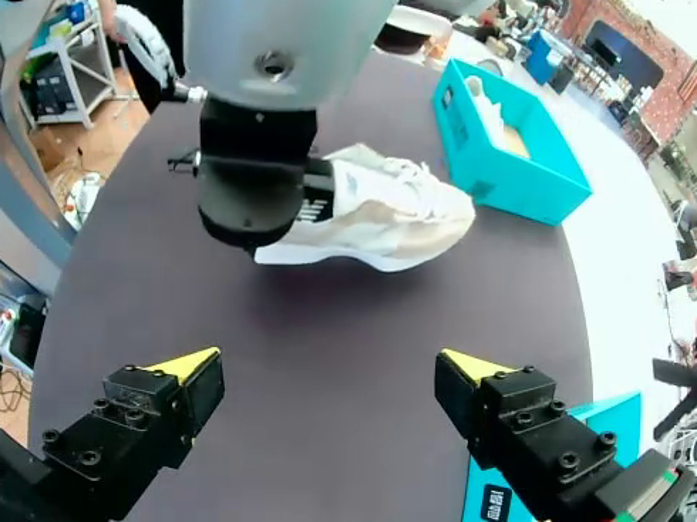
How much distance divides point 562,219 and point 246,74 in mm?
702

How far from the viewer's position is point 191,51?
93 mm

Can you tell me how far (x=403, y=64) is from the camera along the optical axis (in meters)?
0.78

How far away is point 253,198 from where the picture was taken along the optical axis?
0.550 feet

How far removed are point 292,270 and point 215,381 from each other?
310 mm

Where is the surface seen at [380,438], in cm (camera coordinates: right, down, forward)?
(4.3, 22.4, 32.8)

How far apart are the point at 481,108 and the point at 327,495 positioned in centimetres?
74.6

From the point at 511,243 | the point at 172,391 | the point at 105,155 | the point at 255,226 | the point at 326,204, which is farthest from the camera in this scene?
the point at 105,155

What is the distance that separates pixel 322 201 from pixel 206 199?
0.12 meters

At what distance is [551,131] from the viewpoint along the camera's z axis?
59.0cm

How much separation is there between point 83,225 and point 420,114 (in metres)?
0.75

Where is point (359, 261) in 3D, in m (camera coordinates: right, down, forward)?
(0.015, 0.000, 0.433)

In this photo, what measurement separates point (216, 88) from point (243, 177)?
67mm

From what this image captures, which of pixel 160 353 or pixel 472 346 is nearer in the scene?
pixel 160 353

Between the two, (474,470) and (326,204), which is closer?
(326,204)

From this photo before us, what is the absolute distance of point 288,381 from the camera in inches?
13.32

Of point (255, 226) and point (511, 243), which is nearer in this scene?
point (255, 226)

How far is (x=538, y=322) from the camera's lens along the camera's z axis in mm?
457

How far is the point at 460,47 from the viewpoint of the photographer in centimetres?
314.6

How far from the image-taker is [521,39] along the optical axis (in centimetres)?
338.5

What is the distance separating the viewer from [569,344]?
0.45 meters

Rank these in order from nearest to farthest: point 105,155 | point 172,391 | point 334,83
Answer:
1. point 172,391
2. point 334,83
3. point 105,155

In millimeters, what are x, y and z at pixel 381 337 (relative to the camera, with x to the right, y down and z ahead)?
(45, 102, 389)
